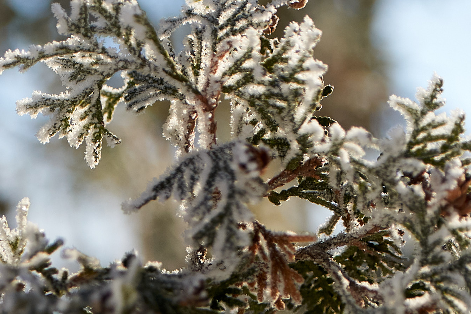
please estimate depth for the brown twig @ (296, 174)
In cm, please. I'd estimate 18.8 cm.
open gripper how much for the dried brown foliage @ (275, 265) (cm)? That'd be about 1.6 cm.
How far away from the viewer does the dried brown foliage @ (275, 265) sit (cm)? 17.2 cm.
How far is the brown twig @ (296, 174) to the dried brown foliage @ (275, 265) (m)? 0.030 m or so.
